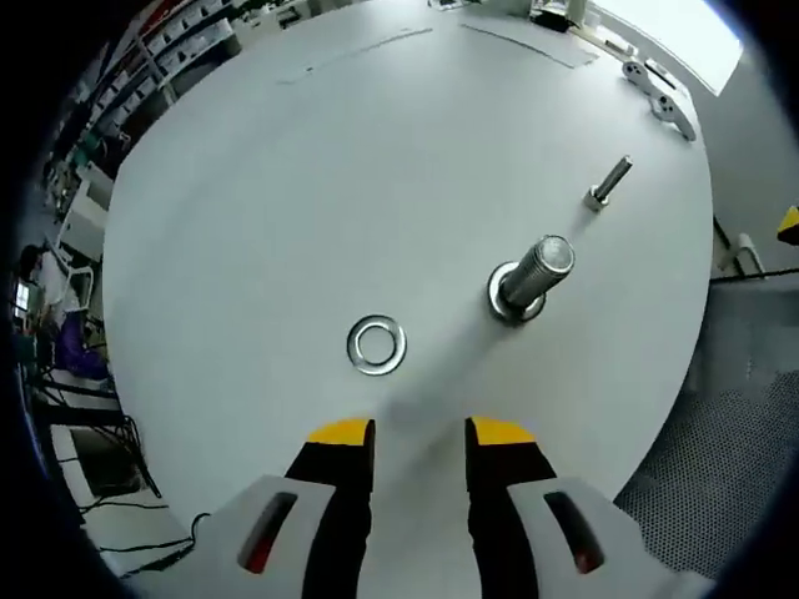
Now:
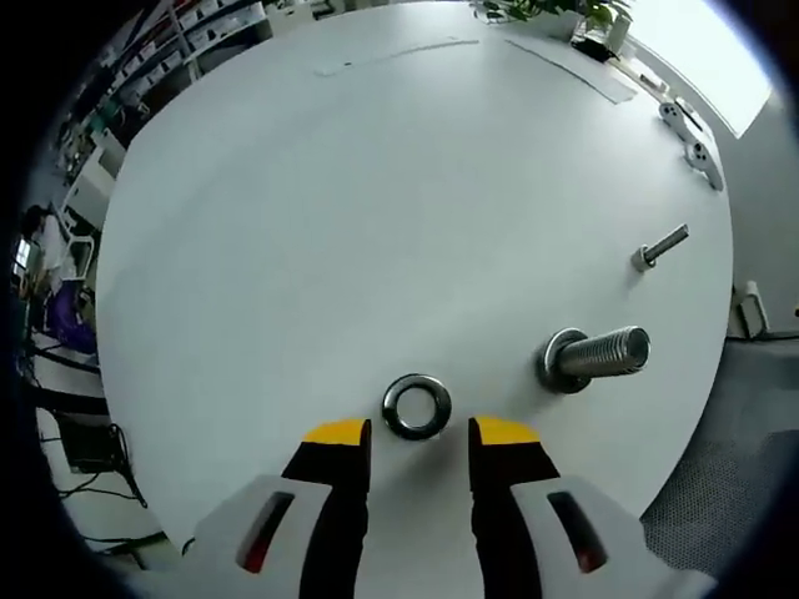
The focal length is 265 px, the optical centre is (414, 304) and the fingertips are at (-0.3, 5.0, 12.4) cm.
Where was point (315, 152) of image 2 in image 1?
[288, 152]
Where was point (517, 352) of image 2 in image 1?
[468, 292]
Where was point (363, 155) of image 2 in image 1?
[330, 147]
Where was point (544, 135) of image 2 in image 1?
[497, 105]
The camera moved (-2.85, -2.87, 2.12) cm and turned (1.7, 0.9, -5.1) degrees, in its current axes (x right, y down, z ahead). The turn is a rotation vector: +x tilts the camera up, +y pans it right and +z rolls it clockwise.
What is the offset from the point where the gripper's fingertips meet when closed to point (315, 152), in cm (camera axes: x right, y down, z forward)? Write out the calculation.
In image 1: (288, 152)
Lens distortion: too large to triangulate
Estimated depth ~ 18.6 cm
Right of the camera ~ -8.4 cm
Down from the camera ~ -12.8 cm
Offset = (right, down, depth) - fingertips = (-8.4, -12.8, 18.6) - (-0.3, 5.0, 12.4) = (-8.1, -17.8, 6.2) cm
Would closing now pinch that exact spot? no
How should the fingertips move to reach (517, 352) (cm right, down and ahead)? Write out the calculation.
In image 1: (468, 292)
Lens distortion: too large to triangulate
Estimated depth ~ 14.2 cm
Right of the camera ~ 5.9 cm
Down from the camera ~ 2.8 cm
Offset = (right, down, depth) - fingertips = (5.9, 2.8, 14.2) - (-0.3, 5.0, 12.4) = (6.2, -2.2, 1.8) cm
Would closing now pinch that exact spot? no
